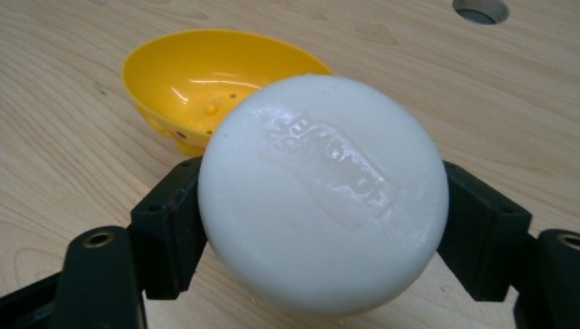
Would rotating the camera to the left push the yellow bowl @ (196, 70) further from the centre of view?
No.
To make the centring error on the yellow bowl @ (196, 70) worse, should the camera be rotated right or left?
Right.
